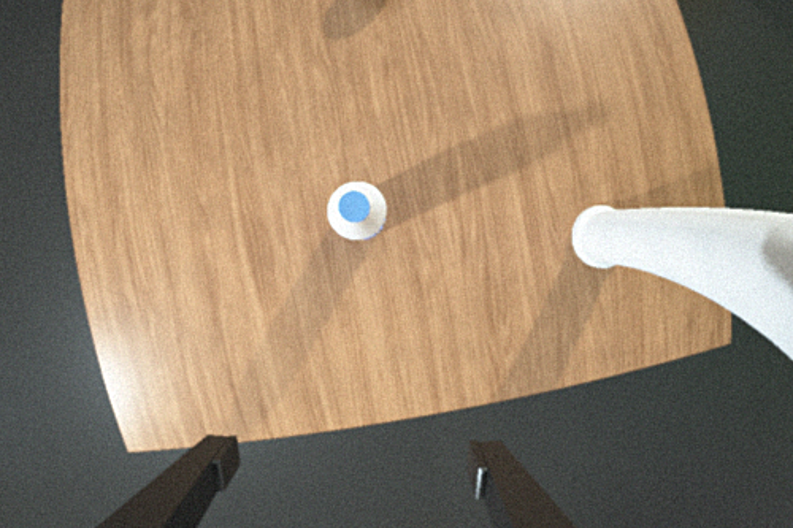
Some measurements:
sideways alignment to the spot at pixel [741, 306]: 215 millimetres right.
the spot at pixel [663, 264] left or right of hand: Right.
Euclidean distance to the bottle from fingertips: 307 millimetres.
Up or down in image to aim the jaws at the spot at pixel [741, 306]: Up.
